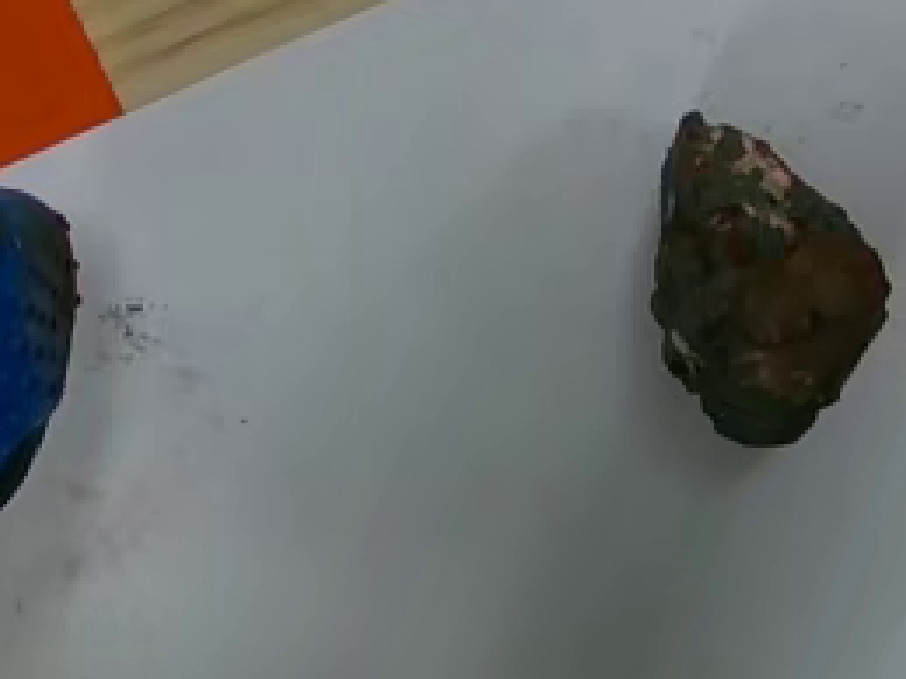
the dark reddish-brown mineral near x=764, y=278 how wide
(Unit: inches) 0.8 inches
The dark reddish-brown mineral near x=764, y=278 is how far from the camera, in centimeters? 10.7 centimeters
